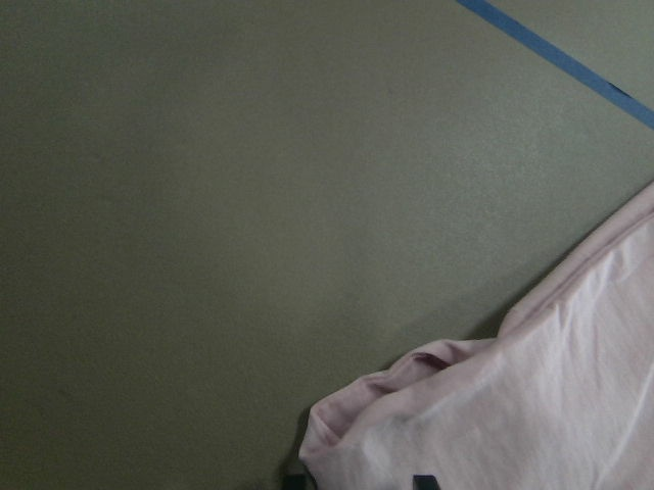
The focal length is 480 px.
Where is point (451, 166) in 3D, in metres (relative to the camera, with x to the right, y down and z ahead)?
(0.053, -0.035, 0.204)

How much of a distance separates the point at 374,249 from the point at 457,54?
10.3cm

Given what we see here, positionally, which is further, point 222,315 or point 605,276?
point 605,276

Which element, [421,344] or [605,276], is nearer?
[421,344]

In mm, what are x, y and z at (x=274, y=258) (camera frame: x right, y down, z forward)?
(-20, 4, 178)

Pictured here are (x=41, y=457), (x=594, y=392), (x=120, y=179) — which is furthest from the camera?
(x=594, y=392)

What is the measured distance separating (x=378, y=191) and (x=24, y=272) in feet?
0.428

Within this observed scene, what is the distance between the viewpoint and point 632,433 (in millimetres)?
195

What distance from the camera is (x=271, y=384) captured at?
168 mm

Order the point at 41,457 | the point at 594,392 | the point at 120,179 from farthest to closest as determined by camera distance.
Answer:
the point at 594,392, the point at 120,179, the point at 41,457

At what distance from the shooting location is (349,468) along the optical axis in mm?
158

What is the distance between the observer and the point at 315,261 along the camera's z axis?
181mm

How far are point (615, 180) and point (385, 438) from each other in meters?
0.163

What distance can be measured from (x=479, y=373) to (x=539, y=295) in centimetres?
4.8

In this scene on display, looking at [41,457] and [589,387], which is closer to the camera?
[41,457]

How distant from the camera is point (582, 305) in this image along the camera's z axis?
202mm

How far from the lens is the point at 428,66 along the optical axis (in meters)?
0.212

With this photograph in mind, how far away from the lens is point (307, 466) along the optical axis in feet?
0.524

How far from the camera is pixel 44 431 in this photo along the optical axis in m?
0.149

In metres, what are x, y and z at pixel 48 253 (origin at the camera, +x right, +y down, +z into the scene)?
(-0.094, 0.002, 0.161)

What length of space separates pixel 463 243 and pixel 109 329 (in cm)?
13.8

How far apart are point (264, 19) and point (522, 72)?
0.121m

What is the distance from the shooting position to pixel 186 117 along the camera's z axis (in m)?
0.182
